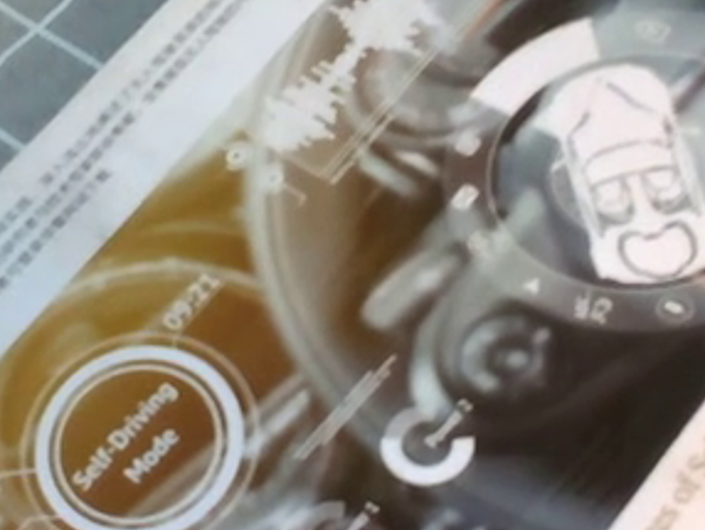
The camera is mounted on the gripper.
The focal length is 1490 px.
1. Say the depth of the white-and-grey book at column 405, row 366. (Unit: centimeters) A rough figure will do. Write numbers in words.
twenty-six centimetres
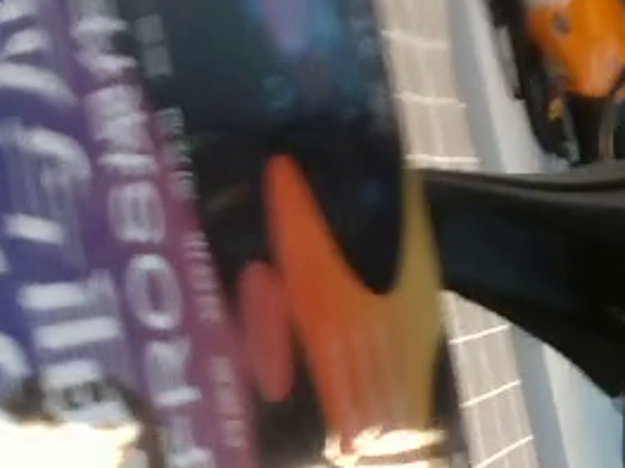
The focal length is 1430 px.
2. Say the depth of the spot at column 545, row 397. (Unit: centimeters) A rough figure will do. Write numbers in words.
ninety-seven centimetres
